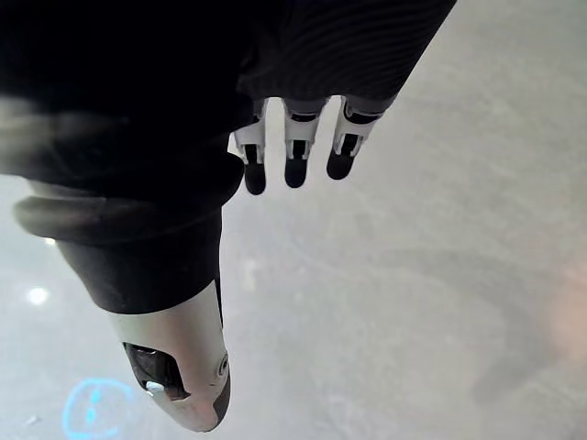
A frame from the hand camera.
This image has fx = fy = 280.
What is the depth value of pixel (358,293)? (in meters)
Roughly 0.308 meters
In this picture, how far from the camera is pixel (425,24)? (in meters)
Roughly 0.067 meters
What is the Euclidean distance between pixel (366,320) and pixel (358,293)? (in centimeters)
Roughly 2.9 centimeters
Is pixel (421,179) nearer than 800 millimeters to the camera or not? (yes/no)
Yes
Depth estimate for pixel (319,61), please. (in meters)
Roughly 0.072 meters
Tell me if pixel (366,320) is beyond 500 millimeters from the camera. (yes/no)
No
